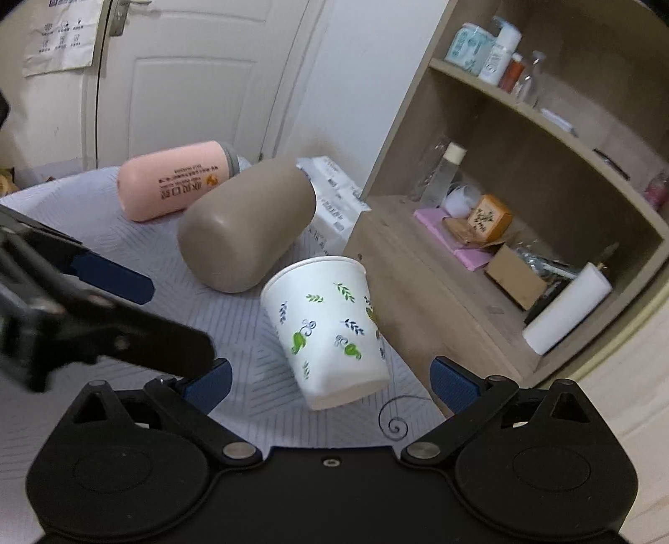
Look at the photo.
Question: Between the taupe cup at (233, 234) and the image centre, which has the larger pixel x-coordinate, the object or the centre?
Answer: the centre

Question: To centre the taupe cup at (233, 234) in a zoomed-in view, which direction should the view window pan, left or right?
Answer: left

